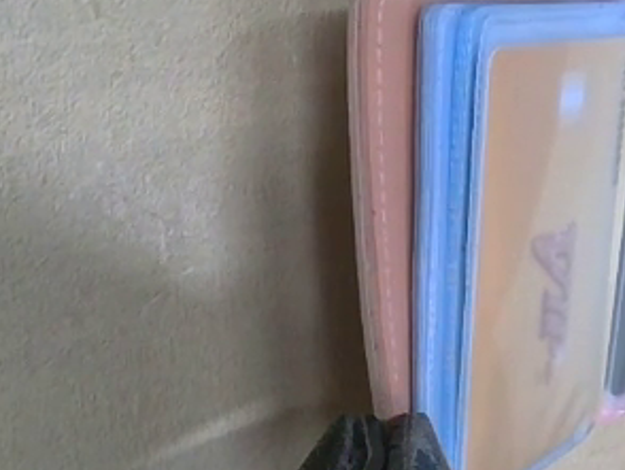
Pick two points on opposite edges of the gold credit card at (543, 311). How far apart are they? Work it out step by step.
Real span ≈ 8.1 cm
Endpoints: (530, 467), (566, 43)
Apparent span = sqrt((566 - 530)^2 + (467 - 43)^2) = 426 px
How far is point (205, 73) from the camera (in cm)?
13.6
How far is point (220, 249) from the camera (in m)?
0.146
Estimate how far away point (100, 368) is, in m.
0.138
